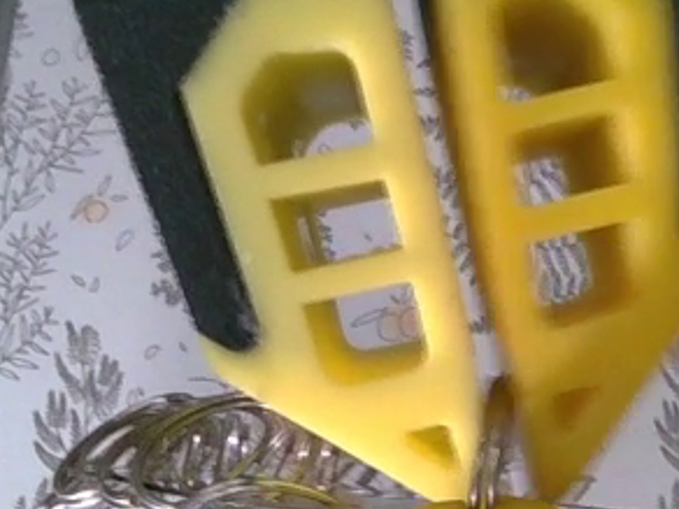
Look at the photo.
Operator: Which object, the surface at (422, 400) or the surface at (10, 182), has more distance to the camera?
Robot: surface at (10, 182)
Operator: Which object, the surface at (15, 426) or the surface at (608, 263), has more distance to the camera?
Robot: surface at (15, 426)
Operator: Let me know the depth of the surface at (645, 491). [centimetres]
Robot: 29.6
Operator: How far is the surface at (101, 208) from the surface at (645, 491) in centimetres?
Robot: 20.7
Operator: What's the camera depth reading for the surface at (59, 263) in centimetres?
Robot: 31.6
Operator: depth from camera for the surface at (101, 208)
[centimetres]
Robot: 32.3
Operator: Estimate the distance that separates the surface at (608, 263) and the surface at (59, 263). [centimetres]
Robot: 25.4
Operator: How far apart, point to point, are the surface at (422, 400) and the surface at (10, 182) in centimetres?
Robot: 26.5
